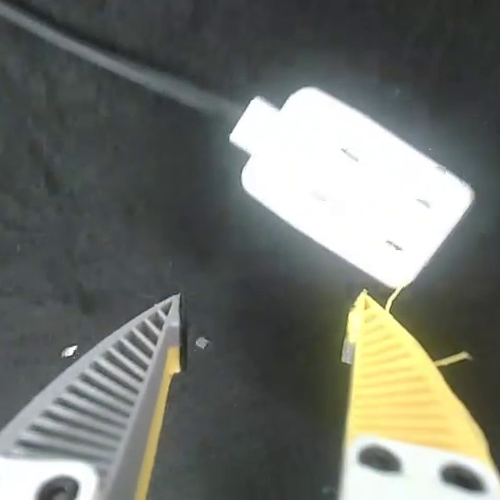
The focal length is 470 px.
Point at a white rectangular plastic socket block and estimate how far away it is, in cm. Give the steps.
Position in the image: (332, 172)
Edge pixels: (243, 113), (440, 245)
Size in pixels = √((440 − 243)² + (245 − 113)²) = 237 px
Real size ≈ 6.9 cm
Distance = focal length × real size ÷ size in pixels = 470 × 6.9 ÷ 237 = 13.7 cm
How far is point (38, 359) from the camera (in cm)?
14.7
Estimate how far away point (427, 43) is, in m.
0.130
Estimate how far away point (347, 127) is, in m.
0.134
